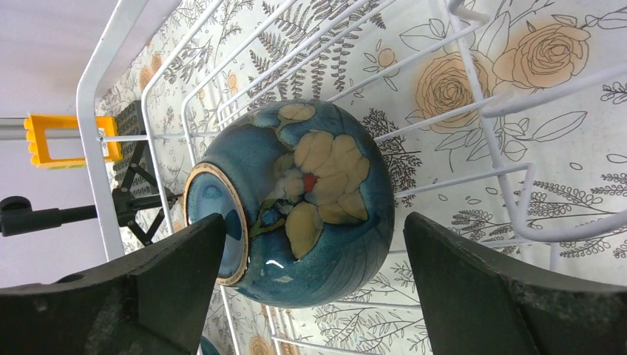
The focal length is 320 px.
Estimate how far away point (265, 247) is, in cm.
13.3
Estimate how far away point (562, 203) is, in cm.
13.9
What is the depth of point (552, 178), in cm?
14.0
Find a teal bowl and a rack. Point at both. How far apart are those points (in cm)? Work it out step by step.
Teal bowl: at (290, 175), depth ≈ 13.2 cm
Rack: at (495, 106), depth ≈ 15.1 cm
Offset in the image plane ≈ 10.1 cm
Depth offset = 15.1 - 13.2 = 1.9 cm
Straight-line distance = √(offset in the image plane² + depth offset²) = √(10.1² + 1.9²) = 10.3 cm
